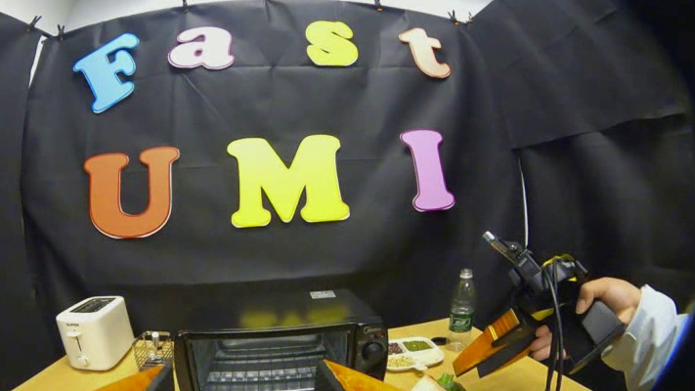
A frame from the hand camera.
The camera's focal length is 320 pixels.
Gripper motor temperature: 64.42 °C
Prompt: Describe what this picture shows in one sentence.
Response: A hand holds a gripper device beside a table with a black toaster oven, a white toaster, a bottle and a tray of food, in front of a black backdrop with colorful letters spelling "Fast UMI".

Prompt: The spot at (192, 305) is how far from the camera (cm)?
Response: 69.3

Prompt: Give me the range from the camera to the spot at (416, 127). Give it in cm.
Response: 98.6

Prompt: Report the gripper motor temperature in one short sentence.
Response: The gripper motor temperature is 64.42 °C.

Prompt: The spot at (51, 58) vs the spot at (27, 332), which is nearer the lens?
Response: spot at (27, 332)

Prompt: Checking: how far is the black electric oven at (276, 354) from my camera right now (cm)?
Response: 53.7

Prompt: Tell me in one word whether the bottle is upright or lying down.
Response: Upright

